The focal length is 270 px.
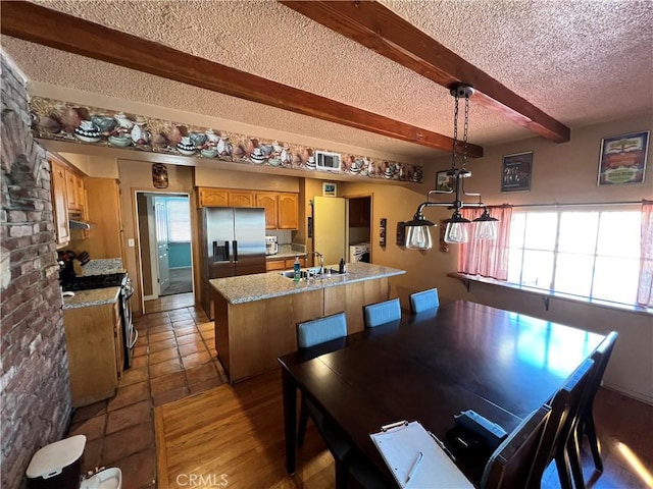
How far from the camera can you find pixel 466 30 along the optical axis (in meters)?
1.29

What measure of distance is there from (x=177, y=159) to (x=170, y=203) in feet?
16.8

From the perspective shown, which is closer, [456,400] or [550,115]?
[456,400]

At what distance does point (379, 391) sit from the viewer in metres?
1.35

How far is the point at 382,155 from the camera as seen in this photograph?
3721 millimetres

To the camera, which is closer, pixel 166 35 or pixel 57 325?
pixel 166 35

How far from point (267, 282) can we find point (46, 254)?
1729 millimetres

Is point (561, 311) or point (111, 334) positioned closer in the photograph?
point (111, 334)

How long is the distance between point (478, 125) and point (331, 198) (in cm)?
302

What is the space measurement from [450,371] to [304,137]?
103 inches

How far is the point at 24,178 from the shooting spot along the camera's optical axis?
65.2 inches

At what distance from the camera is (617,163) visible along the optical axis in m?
2.45

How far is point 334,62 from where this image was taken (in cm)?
158

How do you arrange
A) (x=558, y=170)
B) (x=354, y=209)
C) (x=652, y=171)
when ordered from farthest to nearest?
(x=354, y=209)
(x=558, y=170)
(x=652, y=171)

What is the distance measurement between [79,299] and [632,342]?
4906 mm

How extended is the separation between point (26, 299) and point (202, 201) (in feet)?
9.64

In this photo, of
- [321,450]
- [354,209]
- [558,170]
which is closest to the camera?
[321,450]

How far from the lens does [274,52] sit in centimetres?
148

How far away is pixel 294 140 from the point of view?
295cm

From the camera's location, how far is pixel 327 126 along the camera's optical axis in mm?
2676

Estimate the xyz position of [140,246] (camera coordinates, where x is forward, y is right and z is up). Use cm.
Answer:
(458, -318, -3)

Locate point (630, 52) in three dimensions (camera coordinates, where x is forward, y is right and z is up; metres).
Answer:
(1.44, 1.62, 1.03)

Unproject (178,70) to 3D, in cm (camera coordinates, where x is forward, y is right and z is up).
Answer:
(147, -81, 95)
